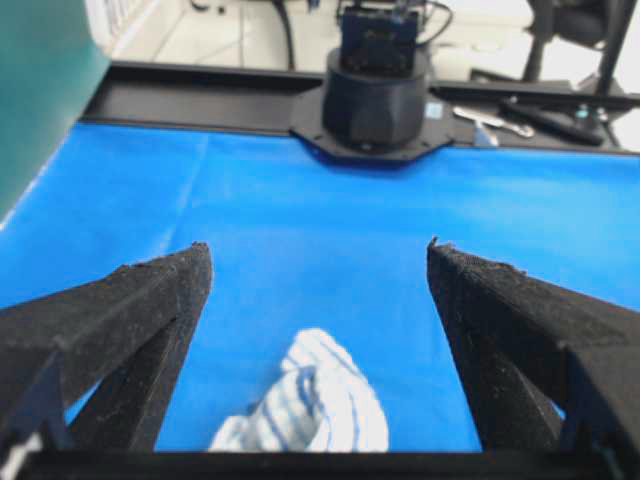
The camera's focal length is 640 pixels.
> So how far away from us is the point at (50, 420) in this picture?
It's roughly 9.0cm from the lens.
> So how far away from us is the point at (229, 127) in this picture?
It's roughly 82.2cm from the lens.
> So how far away from us is the point at (398, 31) in this picture?
It's roughly 71.7cm from the lens.
> So how far away from us is the point at (438, 115) in this picture?
It's roughly 82.9cm from the lens.
> So how far away from us is the point at (490, 320) in this picture?
It's roughly 12.1cm from the lens.
> So how far away from us is the point at (612, 225) in this picture?
It's roughly 66.9cm from the lens.
> So is the point at (234, 242) further from the camera than 100cm, would you say? Write 1 for yes and 0 for no.
0
> So how far is the point at (490, 320) from the point at (50, 420)?
It comes to 7.9cm.
